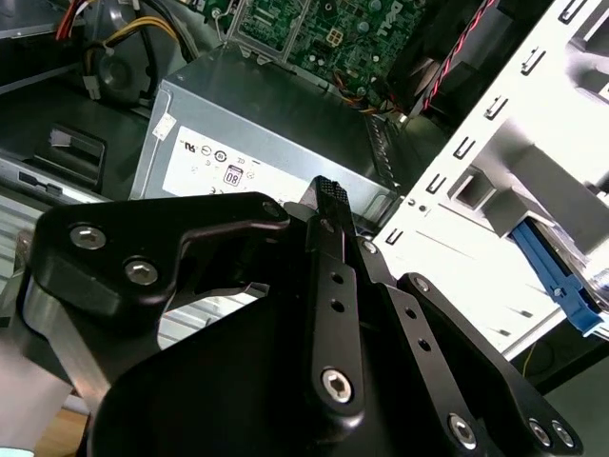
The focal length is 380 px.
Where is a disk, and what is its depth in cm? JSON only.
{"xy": [556, 281], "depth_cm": 29.1}
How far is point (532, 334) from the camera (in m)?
0.491
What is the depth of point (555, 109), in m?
0.329
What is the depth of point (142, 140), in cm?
32.0
